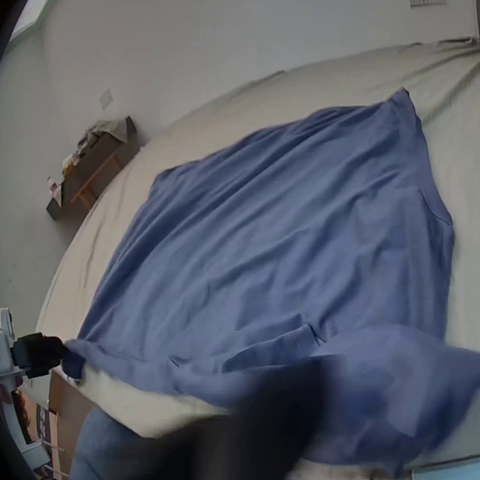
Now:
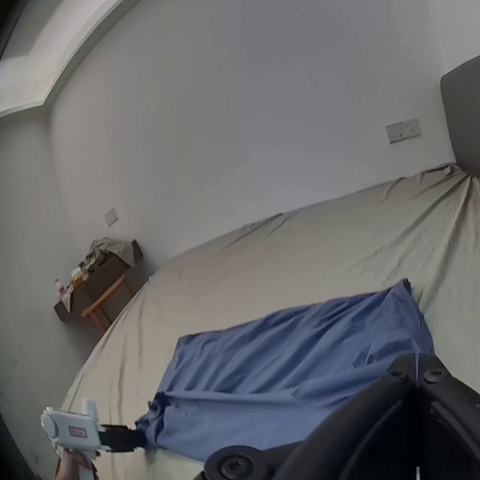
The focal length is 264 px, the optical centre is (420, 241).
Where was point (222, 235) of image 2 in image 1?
[219, 96]
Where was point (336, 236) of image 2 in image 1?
[338, 78]
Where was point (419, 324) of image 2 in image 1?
[415, 128]
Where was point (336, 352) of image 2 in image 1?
[314, 153]
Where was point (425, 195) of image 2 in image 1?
[440, 53]
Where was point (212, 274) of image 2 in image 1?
[202, 124]
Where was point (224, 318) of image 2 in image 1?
[205, 151]
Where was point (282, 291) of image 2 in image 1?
[271, 119]
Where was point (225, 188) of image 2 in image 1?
[226, 47]
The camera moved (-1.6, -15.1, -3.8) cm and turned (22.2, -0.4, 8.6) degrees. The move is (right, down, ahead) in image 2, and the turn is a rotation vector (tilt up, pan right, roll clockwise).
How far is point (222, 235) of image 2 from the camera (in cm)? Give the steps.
In image 1: (219, 96)
Lens distortion: too large to triangulate
Estimated depth ≈ 132.1 cm
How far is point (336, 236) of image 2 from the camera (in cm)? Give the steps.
In image 1: (338, 78)
Lens distortion: too large to triangulate
Estimated depth ≈ 89.1 cm
